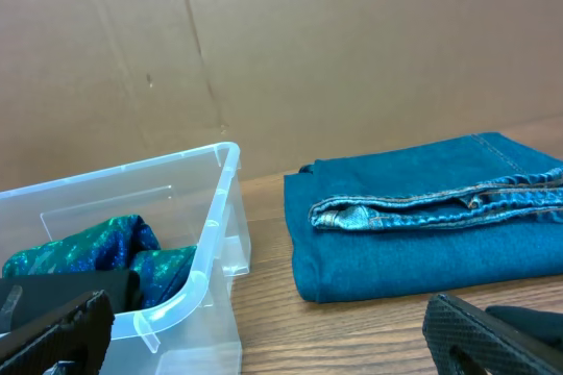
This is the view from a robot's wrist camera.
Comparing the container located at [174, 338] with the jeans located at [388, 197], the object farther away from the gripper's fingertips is the jeans.
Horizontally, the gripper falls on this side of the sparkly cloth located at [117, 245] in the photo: right
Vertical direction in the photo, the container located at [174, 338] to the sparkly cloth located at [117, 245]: up.
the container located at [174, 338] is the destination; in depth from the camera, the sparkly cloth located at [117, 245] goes closer
